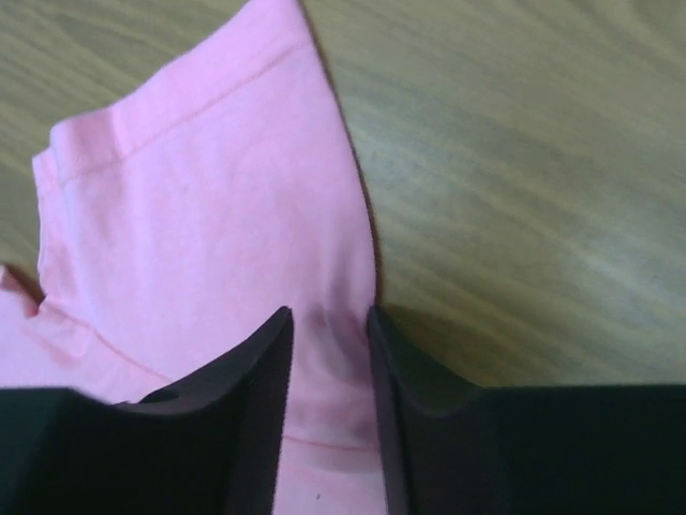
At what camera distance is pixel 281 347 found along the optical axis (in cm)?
10.8

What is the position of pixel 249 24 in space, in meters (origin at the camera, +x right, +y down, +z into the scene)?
(-0.037, -0.091, 0.161)

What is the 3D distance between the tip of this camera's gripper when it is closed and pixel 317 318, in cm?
1.6

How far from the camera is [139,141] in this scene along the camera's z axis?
0.189m

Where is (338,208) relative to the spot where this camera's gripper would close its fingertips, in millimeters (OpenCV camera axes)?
(3, -38, 7)

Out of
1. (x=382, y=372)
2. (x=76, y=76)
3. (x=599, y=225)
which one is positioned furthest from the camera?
(x=76, y=76)

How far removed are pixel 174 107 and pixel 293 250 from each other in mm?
83

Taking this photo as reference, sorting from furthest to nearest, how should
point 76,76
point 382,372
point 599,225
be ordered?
point 76,76, point 599,225, point 382,372

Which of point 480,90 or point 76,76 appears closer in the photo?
point 480,90

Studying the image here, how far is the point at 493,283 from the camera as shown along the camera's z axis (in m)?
0.138

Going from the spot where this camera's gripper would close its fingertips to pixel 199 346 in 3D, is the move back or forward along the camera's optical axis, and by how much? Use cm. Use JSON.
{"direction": "forward", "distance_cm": 3.9}

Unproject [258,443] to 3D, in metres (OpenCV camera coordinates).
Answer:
(-0.018, 0.037, 0.086)

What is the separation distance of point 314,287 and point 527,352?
7.8cm

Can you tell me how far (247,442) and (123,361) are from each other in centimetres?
16.2

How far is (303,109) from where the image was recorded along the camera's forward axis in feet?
0.514

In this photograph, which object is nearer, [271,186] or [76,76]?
[271,186]

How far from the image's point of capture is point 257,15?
16.0cm

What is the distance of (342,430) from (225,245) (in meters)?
0.089

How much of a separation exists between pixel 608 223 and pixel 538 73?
50 millimetres

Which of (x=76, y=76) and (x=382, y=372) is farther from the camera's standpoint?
(x=76, y=76)

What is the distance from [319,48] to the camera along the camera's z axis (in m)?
0.153

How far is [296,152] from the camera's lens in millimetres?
160

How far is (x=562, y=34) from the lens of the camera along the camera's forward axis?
0.404 ft

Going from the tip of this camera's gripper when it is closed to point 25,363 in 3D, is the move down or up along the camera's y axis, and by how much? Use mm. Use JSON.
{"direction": "down", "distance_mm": 39}

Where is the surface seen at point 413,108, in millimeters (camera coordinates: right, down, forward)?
(23, -51, 142)

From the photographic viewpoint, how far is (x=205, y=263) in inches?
7.20

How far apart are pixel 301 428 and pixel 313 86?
13.3 centimetres
